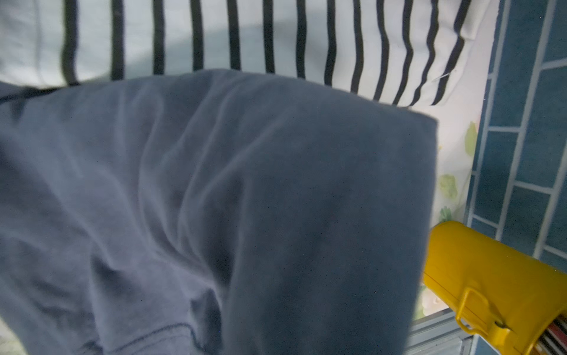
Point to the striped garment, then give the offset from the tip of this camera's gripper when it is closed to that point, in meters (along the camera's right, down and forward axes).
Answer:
(245, 37), offset (-0.026, -0.136, 0.031)

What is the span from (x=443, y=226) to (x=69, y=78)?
37.3 cm

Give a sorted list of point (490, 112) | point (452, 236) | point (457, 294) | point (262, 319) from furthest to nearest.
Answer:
point (490, 112) → point (452, 236) → point (457, 294) → point (262, 319)

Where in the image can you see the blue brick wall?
(527, 122)

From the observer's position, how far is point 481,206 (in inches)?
12.20

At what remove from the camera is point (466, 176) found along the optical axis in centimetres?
25.5

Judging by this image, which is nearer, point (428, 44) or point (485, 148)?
point (428, 44)

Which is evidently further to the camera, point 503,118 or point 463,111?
point 503,118

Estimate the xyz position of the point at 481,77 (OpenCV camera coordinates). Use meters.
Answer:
(0.215, -0.107, 0.217)

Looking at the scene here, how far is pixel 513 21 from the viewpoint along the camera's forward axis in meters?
0.242

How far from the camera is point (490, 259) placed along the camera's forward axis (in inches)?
8.05

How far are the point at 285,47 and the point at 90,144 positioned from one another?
0.122 meters

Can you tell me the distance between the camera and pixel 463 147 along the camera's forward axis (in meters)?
0.240

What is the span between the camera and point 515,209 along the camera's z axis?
273 mm

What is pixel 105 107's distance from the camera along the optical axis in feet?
0.307

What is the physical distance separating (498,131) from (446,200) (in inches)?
4.89

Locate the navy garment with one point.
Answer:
(245,199)

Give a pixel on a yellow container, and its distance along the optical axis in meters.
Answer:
[491, 282], 0.192 meters

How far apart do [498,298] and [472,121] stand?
17.4cm

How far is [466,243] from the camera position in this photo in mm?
231

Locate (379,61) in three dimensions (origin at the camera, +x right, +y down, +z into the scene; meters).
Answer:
(0.076, -0.090, 0.160)
